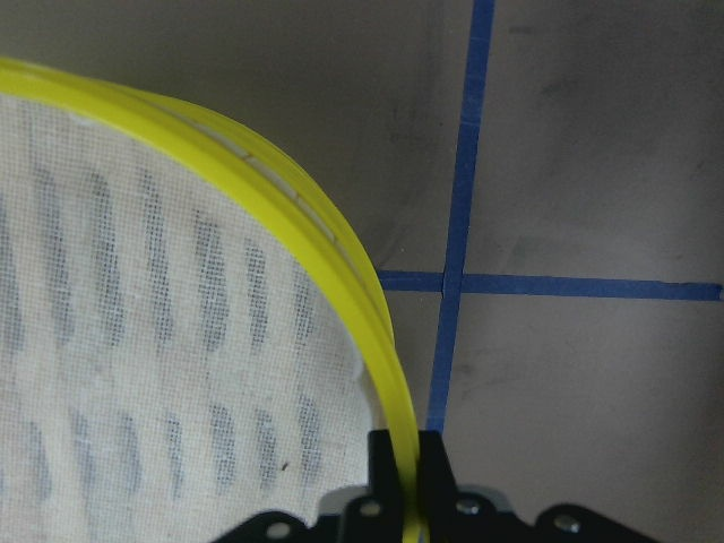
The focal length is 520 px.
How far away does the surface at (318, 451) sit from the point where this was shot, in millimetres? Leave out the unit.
167

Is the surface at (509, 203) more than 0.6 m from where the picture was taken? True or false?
False

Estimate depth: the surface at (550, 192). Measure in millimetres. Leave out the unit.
259

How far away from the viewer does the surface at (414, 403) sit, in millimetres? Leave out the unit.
277

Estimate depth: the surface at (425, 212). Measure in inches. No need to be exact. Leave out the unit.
10

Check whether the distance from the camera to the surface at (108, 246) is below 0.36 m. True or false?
True

